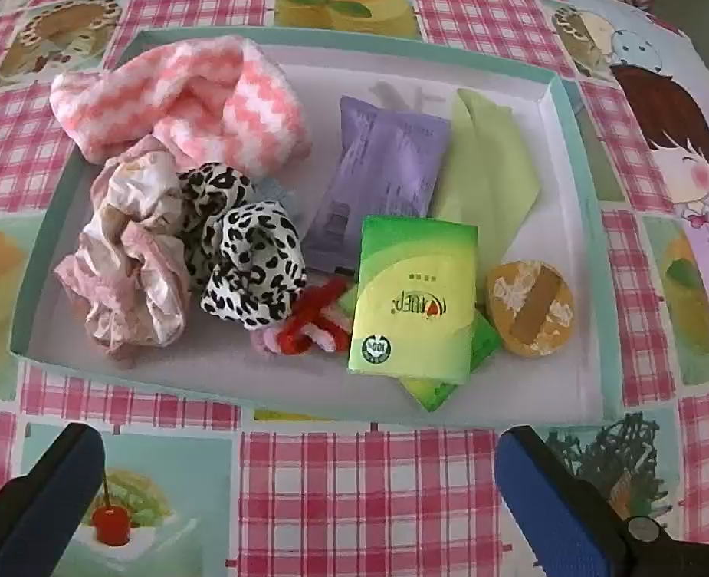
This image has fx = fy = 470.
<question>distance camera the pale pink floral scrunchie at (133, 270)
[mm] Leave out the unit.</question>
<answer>181</answer>
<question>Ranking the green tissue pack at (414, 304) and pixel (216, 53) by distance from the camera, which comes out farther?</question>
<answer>pixel (216, 53)</answer>
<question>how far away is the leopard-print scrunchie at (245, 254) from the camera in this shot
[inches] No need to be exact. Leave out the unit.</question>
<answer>7</answer>
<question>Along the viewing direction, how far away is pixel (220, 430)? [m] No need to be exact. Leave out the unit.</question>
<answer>0.20</answer>
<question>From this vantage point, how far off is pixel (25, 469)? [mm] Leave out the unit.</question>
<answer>183</answer>
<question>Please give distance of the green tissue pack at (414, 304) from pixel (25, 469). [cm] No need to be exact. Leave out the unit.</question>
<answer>21</answer>
